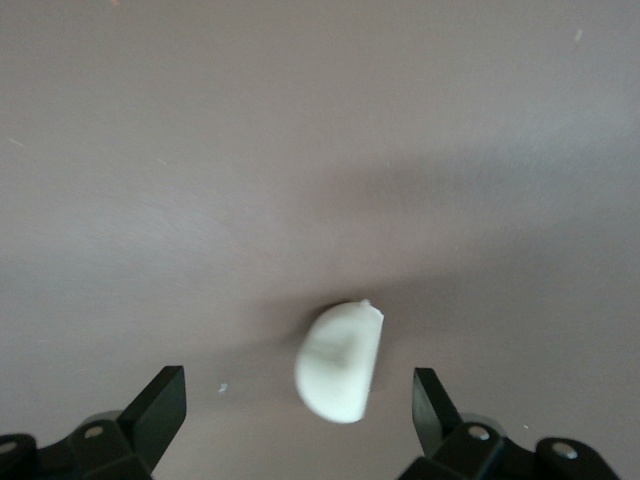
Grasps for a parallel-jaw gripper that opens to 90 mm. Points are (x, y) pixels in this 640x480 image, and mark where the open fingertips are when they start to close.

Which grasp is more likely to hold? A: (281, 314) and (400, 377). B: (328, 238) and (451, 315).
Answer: A

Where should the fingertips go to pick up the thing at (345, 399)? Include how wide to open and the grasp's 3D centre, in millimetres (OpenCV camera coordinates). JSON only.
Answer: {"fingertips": [[286, 332], [387, 364]], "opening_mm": 65, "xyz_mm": [9, 63, 235]}

